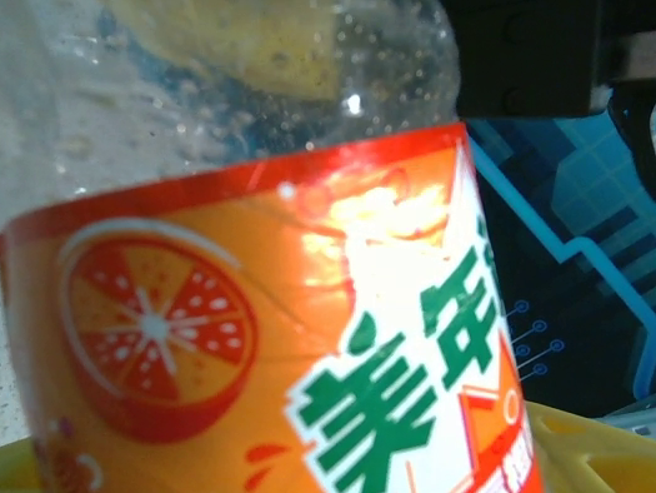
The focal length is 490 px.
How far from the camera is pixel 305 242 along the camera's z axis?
0.155ft

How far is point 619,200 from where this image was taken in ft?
1.742

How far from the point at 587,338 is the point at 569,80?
597mm

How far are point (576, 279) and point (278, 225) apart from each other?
61.8 cm

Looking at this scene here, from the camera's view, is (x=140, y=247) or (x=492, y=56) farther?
(x=492, y=56)

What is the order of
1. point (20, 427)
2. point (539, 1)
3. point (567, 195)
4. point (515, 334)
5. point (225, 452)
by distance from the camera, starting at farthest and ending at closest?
point (515, 334) > point (567, 195) > point (20, 427) > point (539, 1) > point (225, 452)

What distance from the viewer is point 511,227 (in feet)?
1.901

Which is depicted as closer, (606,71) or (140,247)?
(140,247)

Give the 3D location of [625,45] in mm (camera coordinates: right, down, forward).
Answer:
(62, -42, 99)

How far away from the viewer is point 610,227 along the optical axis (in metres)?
0.546

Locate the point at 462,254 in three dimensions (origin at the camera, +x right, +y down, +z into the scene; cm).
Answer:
(1.6, 0.1, 5.7)

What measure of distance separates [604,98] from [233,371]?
99 millimetres

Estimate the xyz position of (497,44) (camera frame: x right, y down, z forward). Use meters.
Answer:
(0.038, -0.045, 0.107)

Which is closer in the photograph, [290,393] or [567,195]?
[290,393]

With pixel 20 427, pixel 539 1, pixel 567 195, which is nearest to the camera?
pixel 539 1

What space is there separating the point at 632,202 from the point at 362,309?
0.586 meters

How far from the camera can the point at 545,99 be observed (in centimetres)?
10.4

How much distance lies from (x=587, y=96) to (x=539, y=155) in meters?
0.480

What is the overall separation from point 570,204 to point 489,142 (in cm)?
11.7

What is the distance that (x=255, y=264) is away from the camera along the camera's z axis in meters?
0.046

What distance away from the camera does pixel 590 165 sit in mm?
524

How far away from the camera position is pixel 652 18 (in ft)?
0.319

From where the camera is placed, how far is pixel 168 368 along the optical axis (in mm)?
46
